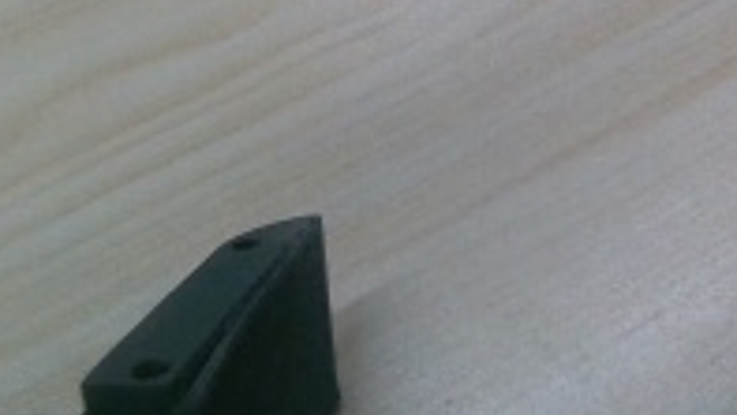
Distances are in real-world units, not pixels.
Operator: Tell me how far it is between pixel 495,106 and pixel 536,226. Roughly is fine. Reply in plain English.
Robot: A string stretched from pixel 495,106 to pixel 536,226 would measure 2 cm.
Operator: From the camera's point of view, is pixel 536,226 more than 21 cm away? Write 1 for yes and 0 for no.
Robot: 0
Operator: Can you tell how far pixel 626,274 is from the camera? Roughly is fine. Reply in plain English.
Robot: The distance between the lens and pixel 626,274 is 11 cm.
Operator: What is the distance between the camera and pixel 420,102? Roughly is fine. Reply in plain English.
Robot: Relative to the camera, pixel 420,102 sits at a depth of 13 cm.
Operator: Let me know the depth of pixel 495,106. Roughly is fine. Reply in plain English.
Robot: From the lens, pixel 495,106 is about 13 cm away.
